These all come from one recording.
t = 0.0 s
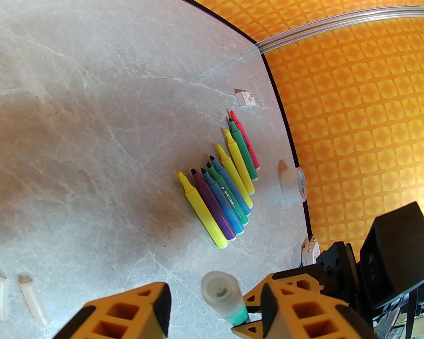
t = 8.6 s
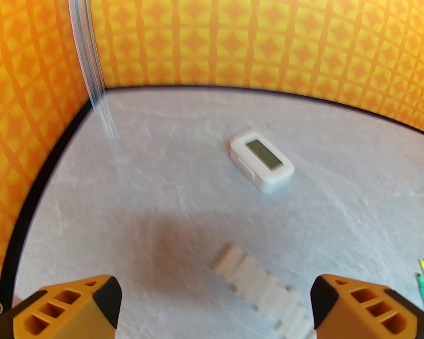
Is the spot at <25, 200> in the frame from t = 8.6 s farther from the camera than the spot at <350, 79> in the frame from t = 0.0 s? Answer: No.
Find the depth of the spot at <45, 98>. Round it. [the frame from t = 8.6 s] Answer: 0.30 m.
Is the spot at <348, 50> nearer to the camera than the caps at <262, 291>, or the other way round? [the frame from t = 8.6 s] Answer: The caps at <262, 291>.
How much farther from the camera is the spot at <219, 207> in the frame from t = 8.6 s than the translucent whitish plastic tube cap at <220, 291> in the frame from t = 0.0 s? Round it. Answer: 0.18 m.
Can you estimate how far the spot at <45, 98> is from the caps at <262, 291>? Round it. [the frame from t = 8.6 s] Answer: 0.46 m.
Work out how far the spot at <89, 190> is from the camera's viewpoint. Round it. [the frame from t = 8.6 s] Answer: 0.28 m.
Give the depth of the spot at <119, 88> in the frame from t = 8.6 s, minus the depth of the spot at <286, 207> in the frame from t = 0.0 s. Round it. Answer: -0.08 m.
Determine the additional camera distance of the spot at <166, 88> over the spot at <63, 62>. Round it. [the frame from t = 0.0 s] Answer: 0.12 m.
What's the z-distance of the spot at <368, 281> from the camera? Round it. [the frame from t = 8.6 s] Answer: 0.20 m.
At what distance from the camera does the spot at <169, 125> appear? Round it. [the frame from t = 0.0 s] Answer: 0.27 m.
